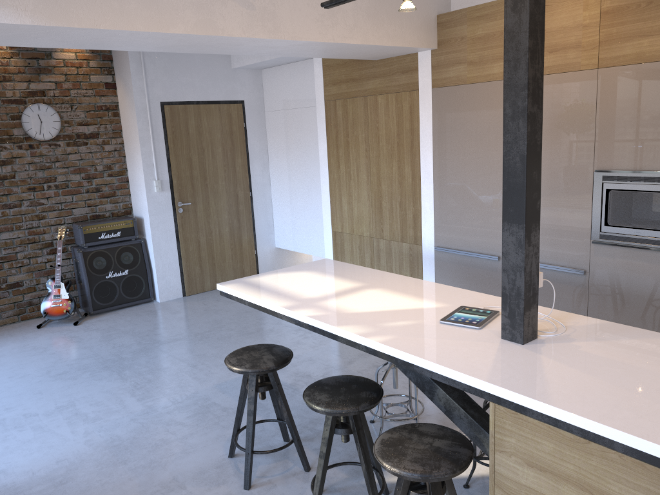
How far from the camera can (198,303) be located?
20.2 feet

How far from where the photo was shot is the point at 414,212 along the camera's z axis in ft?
14.5

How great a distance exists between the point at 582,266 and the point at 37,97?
205 inches

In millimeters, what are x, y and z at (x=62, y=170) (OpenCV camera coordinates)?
(-2762, -885, 5895)

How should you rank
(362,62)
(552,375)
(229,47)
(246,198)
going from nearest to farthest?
1. (552,375)
2. (229,47)
3. (362,62)
4. (246,198)

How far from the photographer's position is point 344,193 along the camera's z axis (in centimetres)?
504

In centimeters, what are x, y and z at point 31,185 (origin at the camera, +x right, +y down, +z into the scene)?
(-299, -71, 574)

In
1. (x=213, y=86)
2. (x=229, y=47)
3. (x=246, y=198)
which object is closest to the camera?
(x=229, y=47)

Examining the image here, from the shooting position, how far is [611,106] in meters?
3.12

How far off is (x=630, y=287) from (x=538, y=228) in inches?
57.2

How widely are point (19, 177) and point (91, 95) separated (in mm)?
1112

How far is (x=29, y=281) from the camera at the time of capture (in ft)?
19.2

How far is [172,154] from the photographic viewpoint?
612 centimetres

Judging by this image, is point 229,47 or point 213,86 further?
point 213,86

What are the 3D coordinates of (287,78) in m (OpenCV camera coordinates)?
(-0.46, -1.95, 6.29)

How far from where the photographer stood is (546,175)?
3502mm

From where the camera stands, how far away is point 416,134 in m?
4.26

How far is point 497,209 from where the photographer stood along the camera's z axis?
382 centimetres

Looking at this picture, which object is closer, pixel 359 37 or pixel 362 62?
pixel 359 37

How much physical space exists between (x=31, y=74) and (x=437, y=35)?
4036 millimetres

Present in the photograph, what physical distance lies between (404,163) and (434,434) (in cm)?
269

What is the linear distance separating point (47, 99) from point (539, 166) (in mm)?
5261

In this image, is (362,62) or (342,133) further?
(342,133)
